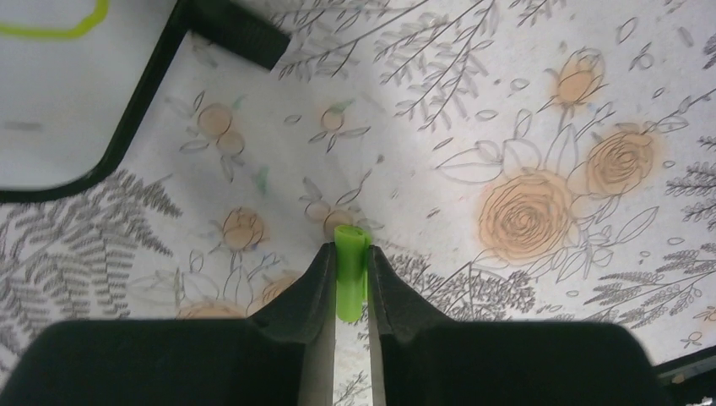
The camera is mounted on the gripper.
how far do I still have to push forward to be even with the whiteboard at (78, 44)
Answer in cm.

0.5

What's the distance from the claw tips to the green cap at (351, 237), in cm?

0.9

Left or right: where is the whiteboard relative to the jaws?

left

